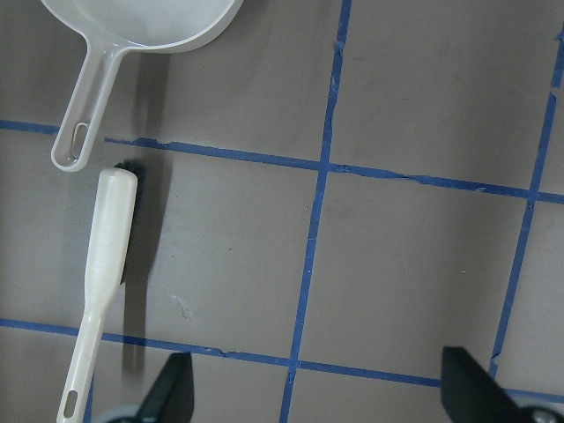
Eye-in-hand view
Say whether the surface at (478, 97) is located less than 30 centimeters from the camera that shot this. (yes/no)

No

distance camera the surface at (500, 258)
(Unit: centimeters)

47.2

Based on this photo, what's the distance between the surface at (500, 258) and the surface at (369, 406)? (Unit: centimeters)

23.7

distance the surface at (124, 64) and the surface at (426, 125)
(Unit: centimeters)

34.2

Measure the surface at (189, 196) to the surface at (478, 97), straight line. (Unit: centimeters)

34.1

